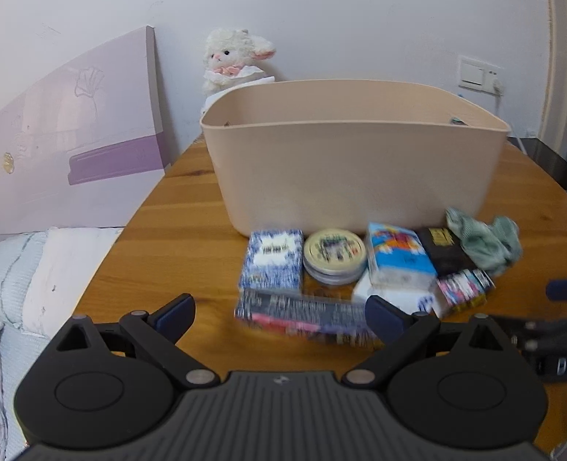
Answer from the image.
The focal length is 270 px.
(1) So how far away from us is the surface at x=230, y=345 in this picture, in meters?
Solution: around 0.18 meters
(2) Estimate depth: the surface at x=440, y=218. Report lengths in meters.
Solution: around 0.24 meters
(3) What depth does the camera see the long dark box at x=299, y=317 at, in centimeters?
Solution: around 17 centimeters
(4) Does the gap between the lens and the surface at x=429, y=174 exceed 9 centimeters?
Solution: yes
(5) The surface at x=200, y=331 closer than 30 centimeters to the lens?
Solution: yes
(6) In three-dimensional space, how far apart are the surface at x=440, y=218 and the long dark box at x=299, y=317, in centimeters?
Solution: around 17 centimeters
